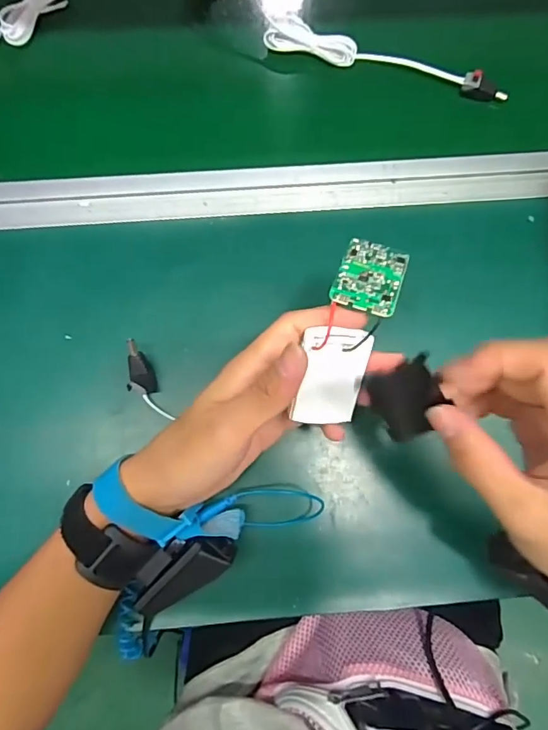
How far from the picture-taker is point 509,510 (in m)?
0.210

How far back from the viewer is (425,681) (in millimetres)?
399

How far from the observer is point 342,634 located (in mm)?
447

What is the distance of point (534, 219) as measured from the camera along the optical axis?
39.3 centimetres

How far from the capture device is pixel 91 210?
388 mm

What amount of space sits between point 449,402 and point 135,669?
1.127 metres

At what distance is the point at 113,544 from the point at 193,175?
28.2 centimetres

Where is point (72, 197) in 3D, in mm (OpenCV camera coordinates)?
(-163, -137, 393)

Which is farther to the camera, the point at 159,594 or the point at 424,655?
the point at 424,655

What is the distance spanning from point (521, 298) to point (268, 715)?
382 mm

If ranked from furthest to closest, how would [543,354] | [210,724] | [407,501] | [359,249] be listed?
[210,724]
[407,501]
[359,249]
[543,354]

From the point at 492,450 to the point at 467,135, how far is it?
1.655 feet

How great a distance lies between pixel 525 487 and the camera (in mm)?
205

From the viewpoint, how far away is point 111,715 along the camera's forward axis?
102.4 centimetres

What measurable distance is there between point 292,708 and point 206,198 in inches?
15.76

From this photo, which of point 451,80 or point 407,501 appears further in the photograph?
point 451,80

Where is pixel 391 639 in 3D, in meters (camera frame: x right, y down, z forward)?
(0.103, 0.239, 0.436)

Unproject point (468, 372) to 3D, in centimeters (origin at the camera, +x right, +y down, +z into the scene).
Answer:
(8.1, 0.3, 20.4)

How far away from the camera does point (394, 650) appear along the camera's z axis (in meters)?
0.427

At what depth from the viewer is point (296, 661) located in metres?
0.440

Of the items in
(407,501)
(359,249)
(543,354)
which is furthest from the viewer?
(407,501)

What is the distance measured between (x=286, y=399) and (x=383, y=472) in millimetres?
165
